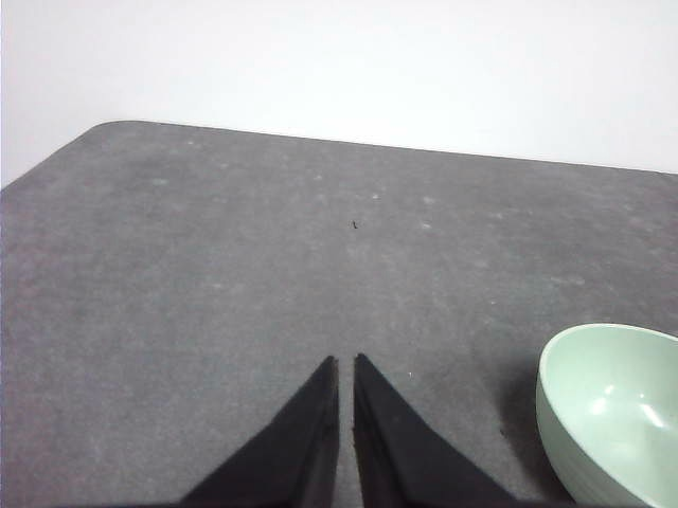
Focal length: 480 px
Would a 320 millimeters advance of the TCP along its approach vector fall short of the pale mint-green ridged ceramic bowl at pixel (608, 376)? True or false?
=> False.
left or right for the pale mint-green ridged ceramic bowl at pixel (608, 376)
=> Right.
